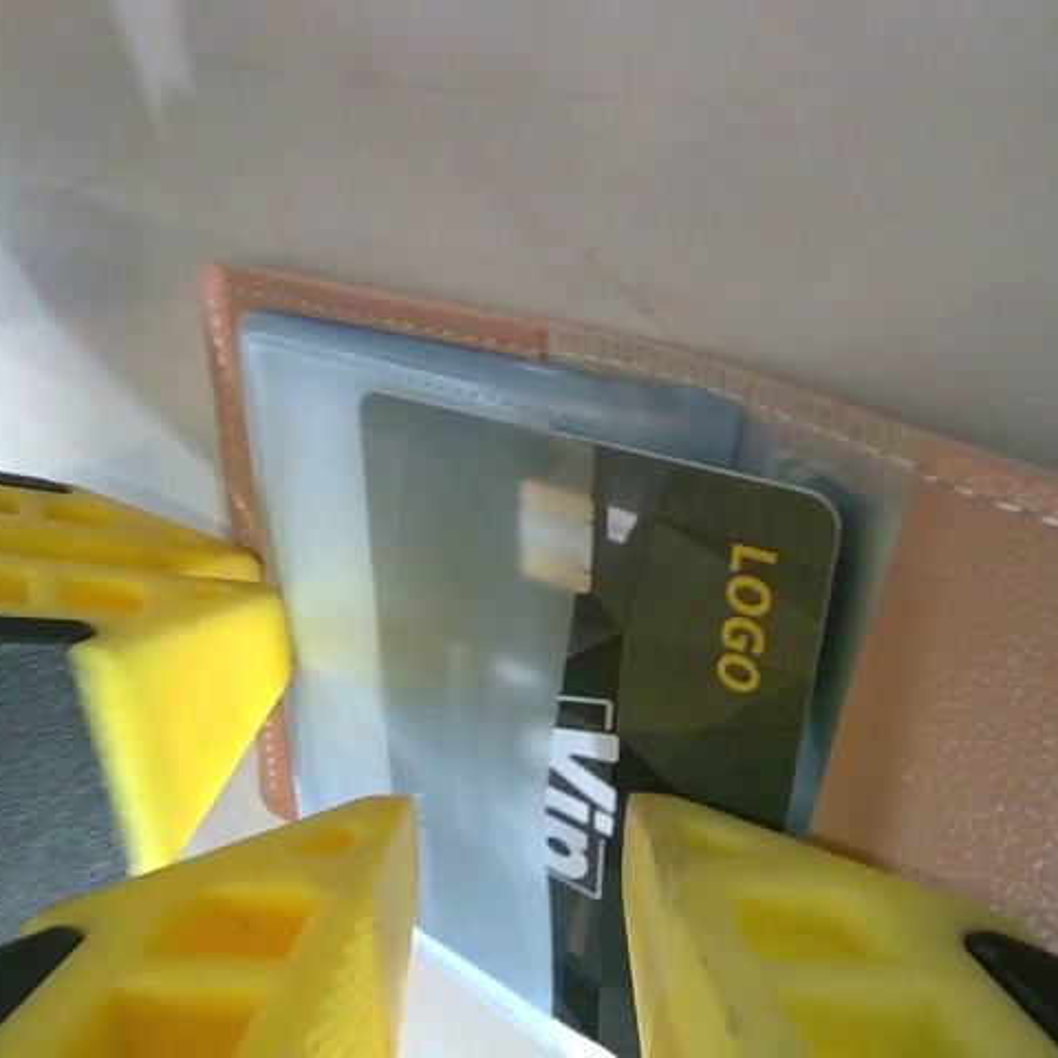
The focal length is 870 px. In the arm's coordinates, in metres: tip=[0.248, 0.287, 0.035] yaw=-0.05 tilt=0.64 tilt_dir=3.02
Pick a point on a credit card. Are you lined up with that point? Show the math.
Credit card: at (713, 662)
Where the gripper would land, going straight down: (561, 800)
Error right in the image ≈ 0.016 m
Error up in the image ≈ 0.025 m
Image right, in the arm's axes = (cos(yaw), sin(yaw)) = (cos(-0.05), sin(-0.05)) = (0.999, -0.050)
Image up, in the arm's axes = (-sin(yaw), cos(yaw)) = (0.050, 0.999)
Move = error right × image right + error up × image up = 0.016 × (0.999, -0.050) + 0.025 × (0.050, 0.999) = (0.017, 0.024) m
Target = tip + move = (0.248, 0.287) + (0.017, 0.024) = (0.265, 0.311) m
Length of the move = √(0.017² + 0.024²) = 0.029 m
Lined up (within 0.02 m)? 0.029 ≥ 0.02, so no
